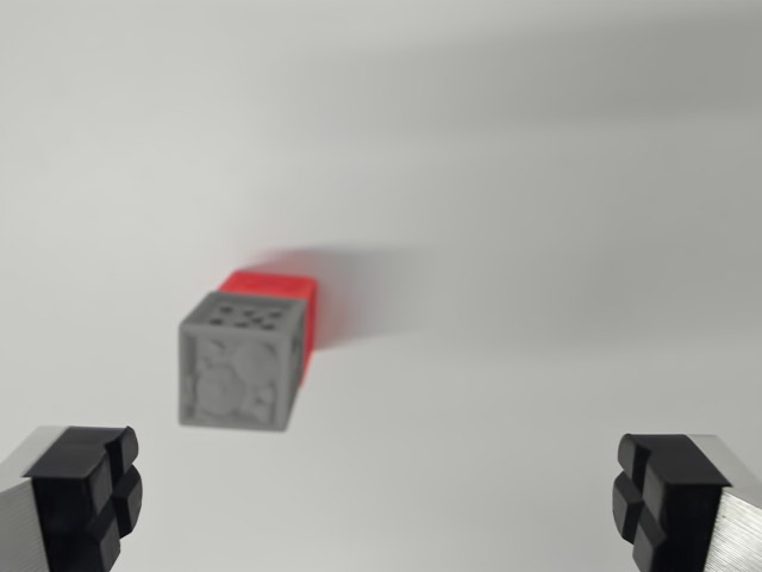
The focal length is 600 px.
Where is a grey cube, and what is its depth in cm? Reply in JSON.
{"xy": [242, 340], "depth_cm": 29.1}
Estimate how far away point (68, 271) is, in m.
0.393
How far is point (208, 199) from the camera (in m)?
0.379
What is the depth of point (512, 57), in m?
0.354
